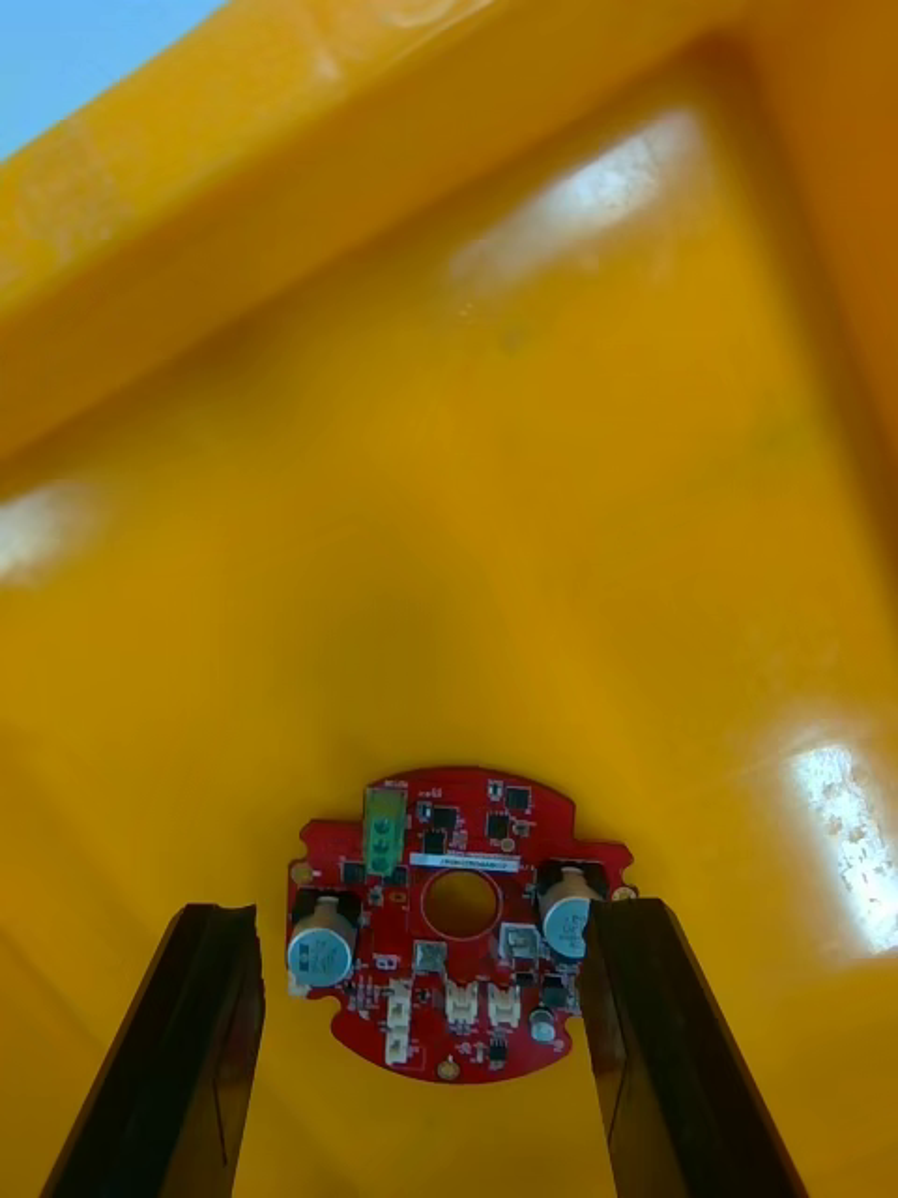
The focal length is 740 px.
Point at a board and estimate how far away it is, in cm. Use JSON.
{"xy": [451, 921], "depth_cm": 19.4}
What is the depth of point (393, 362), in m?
0.161
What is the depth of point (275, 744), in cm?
18.9
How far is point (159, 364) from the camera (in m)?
0.162
